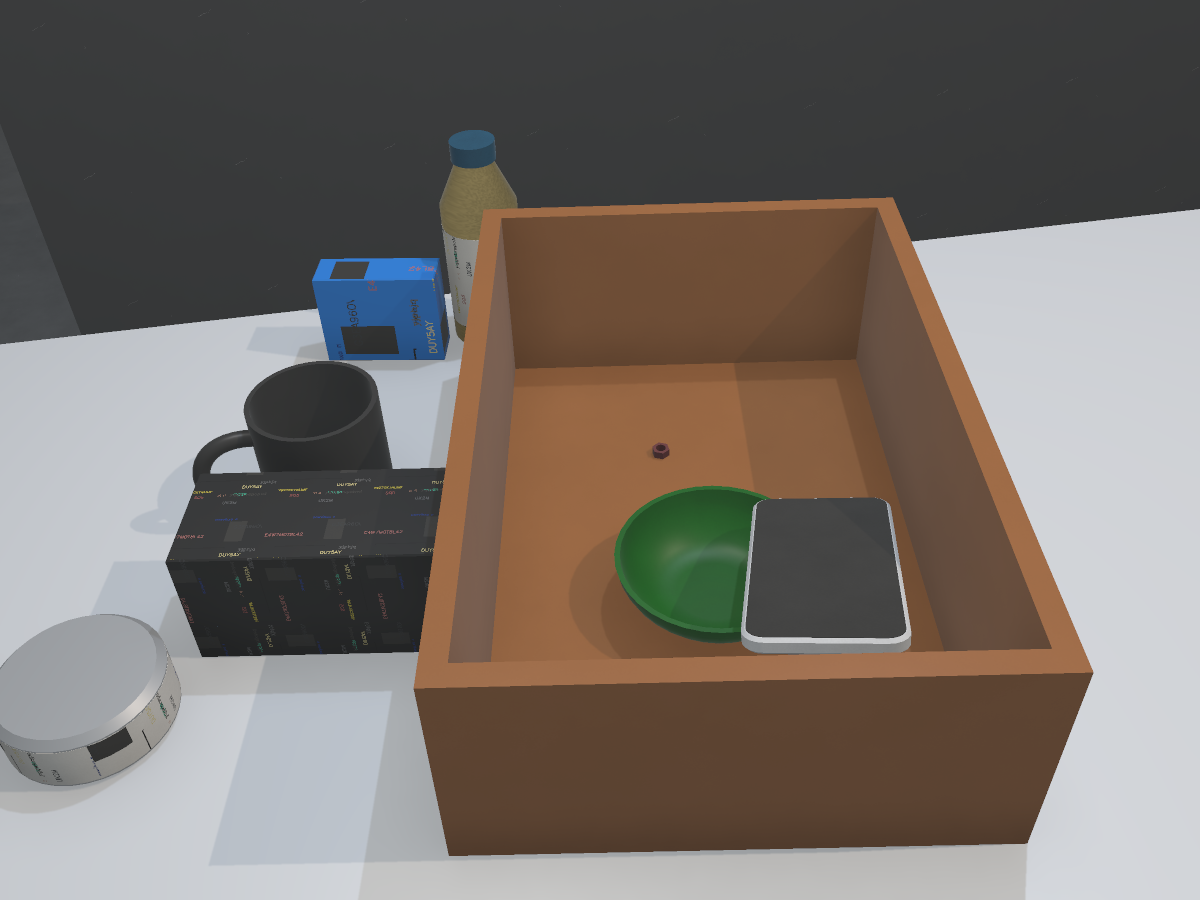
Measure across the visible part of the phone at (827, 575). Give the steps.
True size ≈ 7.2 cm
Endpoints: (746, 577), (901, 574)
Apparent size = √((901 - 746)² + (577 - 574)²) = 155 px
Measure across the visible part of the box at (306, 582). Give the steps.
True size ≈ 9.7 cm
Endpoints: (304, 471), (308, 654)
Apparent size = √((308 - 304)² + (654 - 471)²) = 183 px
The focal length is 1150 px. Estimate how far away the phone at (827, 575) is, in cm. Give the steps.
Depth = focal length × true size / apparent size = 1150 × 7.2 / 155 = 53.4 cm
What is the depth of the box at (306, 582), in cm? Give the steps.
Depth = focal length × true size / apparent size = 1150 × 9.7 / 183 = 61.0 cm
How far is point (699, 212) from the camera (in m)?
0.722
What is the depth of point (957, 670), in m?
0.441
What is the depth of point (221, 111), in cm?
108.1
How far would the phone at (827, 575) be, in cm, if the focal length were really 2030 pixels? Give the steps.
Depth = focal length × true size / apparent size = 2030 × 7.2 / 155 = 94.3 cm
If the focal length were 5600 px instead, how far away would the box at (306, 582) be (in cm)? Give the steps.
Depth = focal length × true size / apparent size = 5600 × 9.7 / 183 = 296.8 cm
